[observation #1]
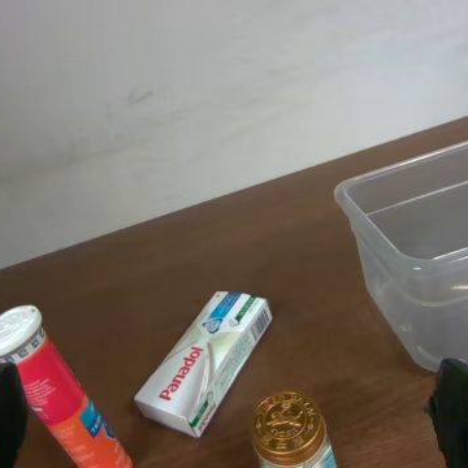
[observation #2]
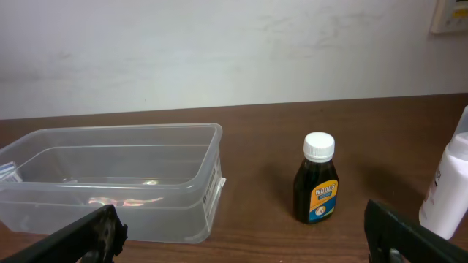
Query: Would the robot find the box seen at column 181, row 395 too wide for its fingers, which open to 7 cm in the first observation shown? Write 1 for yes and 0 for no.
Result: 0
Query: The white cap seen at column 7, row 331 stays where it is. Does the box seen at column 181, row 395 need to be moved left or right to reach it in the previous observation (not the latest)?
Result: left
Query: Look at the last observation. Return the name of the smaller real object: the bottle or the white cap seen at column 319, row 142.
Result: the white cap
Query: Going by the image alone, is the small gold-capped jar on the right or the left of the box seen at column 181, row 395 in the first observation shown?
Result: right
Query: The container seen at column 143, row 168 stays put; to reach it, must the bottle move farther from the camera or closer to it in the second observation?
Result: farther
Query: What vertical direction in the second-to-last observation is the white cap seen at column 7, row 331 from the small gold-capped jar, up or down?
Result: up
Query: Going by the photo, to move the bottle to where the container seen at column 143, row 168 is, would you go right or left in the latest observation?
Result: left
